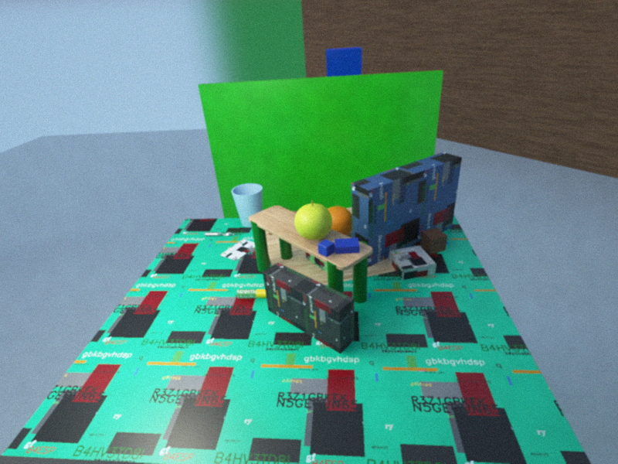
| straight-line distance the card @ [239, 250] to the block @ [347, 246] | 0.377 meters |
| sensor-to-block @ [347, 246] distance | 0.667 meters |
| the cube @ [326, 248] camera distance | 0.657 meters |
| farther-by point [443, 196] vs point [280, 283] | 0.235 meters |
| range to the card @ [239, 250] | 0.953 meters |
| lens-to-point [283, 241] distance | 0.876 meters |
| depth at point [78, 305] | 2.071 meters |
